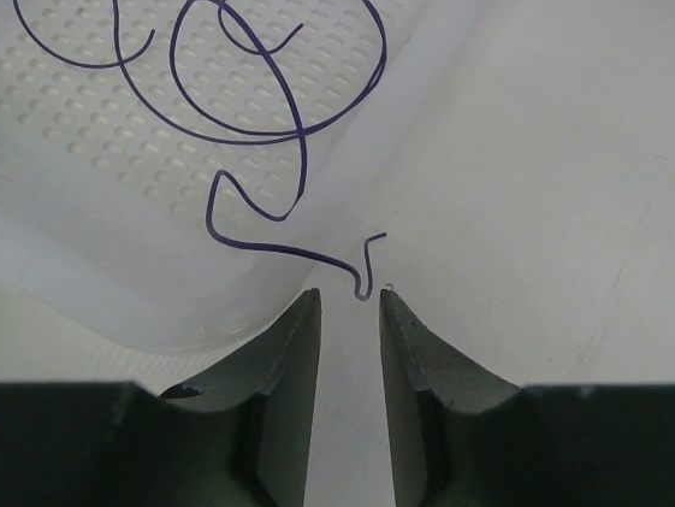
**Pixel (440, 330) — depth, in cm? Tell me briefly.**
Approximately 22.4cm.

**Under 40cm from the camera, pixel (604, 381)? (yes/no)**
Yes

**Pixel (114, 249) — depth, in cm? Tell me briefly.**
Approximately 23.1cm.

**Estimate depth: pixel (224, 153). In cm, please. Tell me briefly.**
Pixel (224, 153) sits about 24.0cm away.

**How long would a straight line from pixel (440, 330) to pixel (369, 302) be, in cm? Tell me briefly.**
Best guess: 3.6cm.

